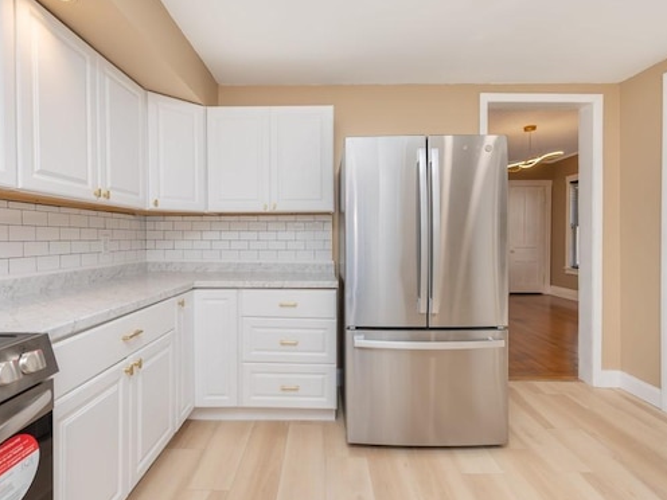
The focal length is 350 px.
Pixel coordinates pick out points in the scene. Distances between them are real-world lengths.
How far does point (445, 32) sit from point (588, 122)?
5.30 feet

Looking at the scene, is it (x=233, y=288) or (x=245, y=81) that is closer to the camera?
(x=233, y=288)

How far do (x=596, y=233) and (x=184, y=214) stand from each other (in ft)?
10.6

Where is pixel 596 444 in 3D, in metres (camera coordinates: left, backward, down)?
(-1.49, -2.13, 1.10)

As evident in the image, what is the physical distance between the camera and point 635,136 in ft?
9.05

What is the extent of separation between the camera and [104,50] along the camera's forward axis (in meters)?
1.67

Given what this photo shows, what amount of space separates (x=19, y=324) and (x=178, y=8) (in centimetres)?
170

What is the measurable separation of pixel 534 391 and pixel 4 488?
3101 mm

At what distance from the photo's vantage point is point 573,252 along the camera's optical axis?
6925 mm

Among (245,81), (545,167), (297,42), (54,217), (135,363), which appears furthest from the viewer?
(545,167)

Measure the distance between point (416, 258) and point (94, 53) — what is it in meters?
1.95

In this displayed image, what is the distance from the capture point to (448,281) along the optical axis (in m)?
1.94

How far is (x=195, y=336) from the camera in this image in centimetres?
215

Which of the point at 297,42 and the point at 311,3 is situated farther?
the point at 297,42

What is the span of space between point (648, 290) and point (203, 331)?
3.12 m

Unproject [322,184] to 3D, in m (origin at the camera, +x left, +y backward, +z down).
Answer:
(0.09, -2.50, -0.47)

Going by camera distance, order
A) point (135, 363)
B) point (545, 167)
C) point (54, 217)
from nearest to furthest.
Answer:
point (135, 363), point (54, 217), point (545, 167)

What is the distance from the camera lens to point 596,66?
259cm

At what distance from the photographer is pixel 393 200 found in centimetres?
193

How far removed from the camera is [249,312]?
2.17m

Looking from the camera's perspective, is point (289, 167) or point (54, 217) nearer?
point (54, 217)

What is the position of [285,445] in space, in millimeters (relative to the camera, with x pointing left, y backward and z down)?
(281, -2011, 1113)

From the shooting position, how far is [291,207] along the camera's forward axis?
98.1 inches
